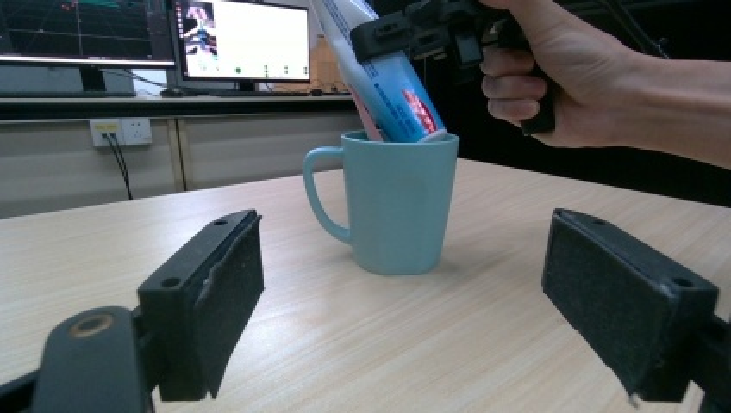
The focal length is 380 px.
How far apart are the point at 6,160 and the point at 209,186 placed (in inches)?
23.52

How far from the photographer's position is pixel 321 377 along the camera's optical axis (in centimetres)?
18.5

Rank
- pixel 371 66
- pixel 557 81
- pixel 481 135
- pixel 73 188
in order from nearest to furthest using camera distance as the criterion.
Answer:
pixel 557 81
pixel 371 66
pixel 73 188
pixel 481 135

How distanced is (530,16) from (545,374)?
202 millimetres

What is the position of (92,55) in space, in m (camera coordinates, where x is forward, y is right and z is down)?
(1.433, -1.057, -0.585)

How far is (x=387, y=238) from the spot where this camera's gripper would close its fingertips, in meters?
0.158

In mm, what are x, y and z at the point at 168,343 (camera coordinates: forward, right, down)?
(64, -34, 24)

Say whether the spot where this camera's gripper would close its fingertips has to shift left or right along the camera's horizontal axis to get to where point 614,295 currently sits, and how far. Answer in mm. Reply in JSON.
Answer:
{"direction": "right", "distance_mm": 40}

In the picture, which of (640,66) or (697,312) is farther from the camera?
(640,66)

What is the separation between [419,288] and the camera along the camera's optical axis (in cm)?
26.6

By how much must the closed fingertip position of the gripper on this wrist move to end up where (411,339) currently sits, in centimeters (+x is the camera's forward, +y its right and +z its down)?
(9.9, 1.6, 6.8)

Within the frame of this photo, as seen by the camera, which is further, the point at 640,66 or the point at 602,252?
the point at 640,66

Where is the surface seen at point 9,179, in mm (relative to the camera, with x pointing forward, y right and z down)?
(1094, -1049, -80)

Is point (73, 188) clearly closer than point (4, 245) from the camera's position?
No

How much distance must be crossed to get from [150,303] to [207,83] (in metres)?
1.920

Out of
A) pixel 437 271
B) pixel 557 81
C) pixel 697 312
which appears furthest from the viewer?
pixel 437 271

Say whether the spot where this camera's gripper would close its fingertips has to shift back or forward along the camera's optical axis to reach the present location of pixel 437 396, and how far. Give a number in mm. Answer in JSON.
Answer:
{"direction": "forward", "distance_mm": 60}

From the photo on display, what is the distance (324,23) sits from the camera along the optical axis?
275mm

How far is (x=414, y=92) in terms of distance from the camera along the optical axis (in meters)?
0.262

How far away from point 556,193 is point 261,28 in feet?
5.298

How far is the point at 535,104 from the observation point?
25.1 centimetres

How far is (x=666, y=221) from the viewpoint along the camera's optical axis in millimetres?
407

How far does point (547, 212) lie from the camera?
0.430 meters

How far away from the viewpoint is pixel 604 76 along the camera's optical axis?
0.216 m

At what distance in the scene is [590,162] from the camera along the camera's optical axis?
1191mm

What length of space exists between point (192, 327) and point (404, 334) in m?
0.171

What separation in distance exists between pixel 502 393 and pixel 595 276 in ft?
0.399
